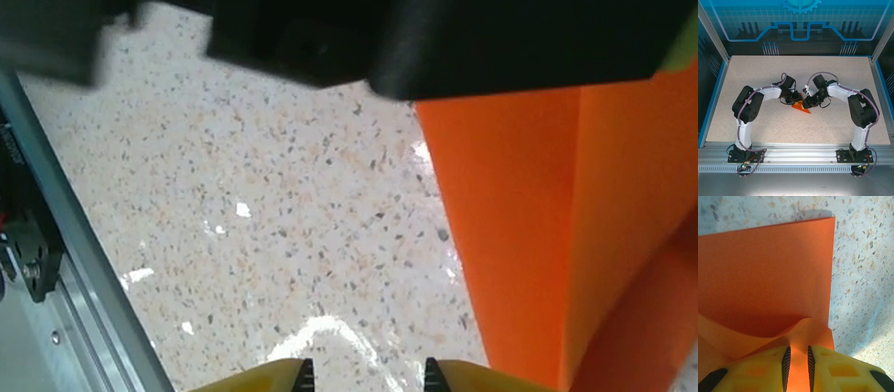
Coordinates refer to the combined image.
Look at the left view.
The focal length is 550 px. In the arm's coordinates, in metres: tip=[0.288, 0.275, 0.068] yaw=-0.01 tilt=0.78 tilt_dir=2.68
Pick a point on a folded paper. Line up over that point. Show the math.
Folded paper: pixel (543, 231)
Where the gripper would land: (529, 291)
Error right in the image ≈ 0.004 m
Error up in the image ≈ 0.016 m
Image right, in the arm's axes = (cos(yaw), sin(yaw)) = (cos(-0.01), sin(-0.01)) = (1.000, -0.010)
Image up, in the arm's axes = (-sin(yaw), cos(yaw)) = (0.010, 1.000)
Move = error right * image right + error up * image up = 0.004 * (1.000, -0.010) + 0.016 * (0.010, 1.000) = (0.004, 0.016) m
Goal = tip + move = (0.288, 0.275) + (0.004, 0.016) = (0.292, 0.291) m
Length of the move = sqrt(0.004^2 + 0.016^2) = 0.016 m
Already lined up (within 0.02 m)? 0.016 < 0.02, so yes
